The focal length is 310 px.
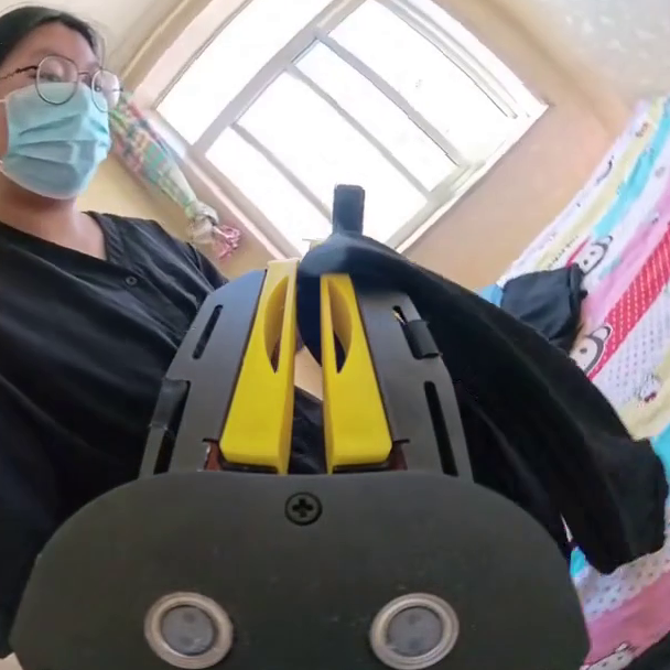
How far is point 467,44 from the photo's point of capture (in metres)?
1.28

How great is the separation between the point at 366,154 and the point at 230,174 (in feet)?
3.28

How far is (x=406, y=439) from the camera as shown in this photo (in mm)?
68

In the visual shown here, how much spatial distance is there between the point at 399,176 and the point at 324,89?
0.80m

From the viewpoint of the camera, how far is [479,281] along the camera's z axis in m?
1.65

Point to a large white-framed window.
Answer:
(336, 95)

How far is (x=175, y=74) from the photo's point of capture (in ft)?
5.38

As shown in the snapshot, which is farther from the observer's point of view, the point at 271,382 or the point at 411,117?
the point at 411,117

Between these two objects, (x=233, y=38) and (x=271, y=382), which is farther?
(x=233, y=38)

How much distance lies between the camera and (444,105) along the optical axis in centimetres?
154.7

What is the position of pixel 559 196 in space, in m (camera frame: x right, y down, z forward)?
(1.327, -0.713, 1.408)

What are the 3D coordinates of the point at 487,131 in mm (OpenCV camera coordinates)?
(1028, -1234, 1564)

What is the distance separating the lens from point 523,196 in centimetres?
144.7

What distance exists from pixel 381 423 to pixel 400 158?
6.723 feet

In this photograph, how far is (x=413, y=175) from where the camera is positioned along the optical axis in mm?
1755

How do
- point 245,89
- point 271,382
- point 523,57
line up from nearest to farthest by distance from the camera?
1. point 271,382
2. point 523,57
3. point 245,89

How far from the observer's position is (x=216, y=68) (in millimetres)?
1633

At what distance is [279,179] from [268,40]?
43.28 inches
